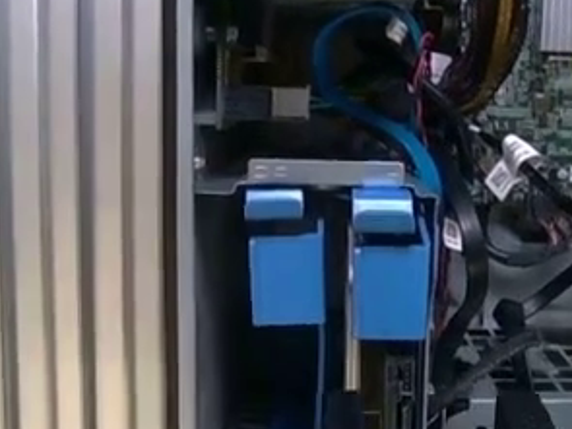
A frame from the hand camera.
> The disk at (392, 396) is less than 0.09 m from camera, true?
nope
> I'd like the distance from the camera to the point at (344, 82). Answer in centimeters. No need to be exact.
29 cm
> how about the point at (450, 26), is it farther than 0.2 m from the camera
yep
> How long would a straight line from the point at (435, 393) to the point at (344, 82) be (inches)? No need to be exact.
5 in
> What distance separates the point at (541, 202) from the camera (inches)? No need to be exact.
14 in
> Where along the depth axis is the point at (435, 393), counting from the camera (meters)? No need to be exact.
0.28 m
